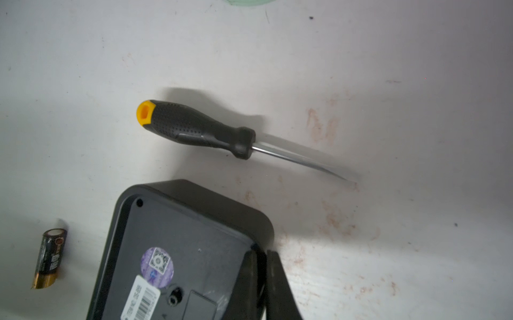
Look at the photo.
Input: In the image from the wrist camera, what shift lines the gripper up on the screwdriver seen at 194,127?
Output: Left: 4.2 centimetres / up: 5.2 centimetres
Input: What's the range from the camera to the screwdriver seen at 194,127?
Output: ~11.7 centimetres
